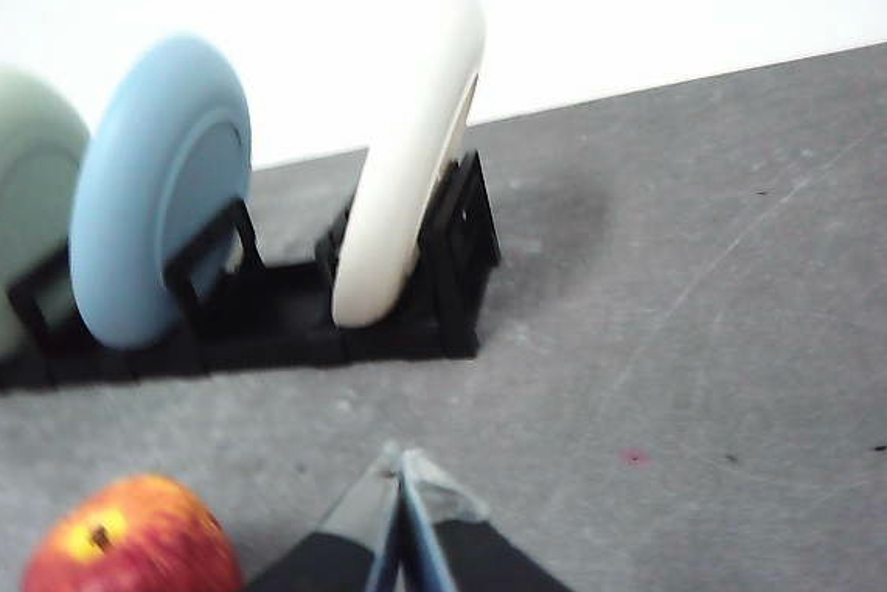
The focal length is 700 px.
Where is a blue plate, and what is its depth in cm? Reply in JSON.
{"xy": [170, 148], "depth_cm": 35.7}
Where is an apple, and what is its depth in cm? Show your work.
Position in the image: (143, 543)
Endpoints: (38, 547), (223, 532)
Size in the image = √((223 − 38)² + (547 − 532)²) = 186 px
Actual size ≈ 6.6 cm
Distance = focal length × actual size ÷ size in the image = 700 × 6.6 ÷ 186 = 24.8 cm
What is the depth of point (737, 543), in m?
0.25
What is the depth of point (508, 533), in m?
0.28
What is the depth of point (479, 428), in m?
0.34
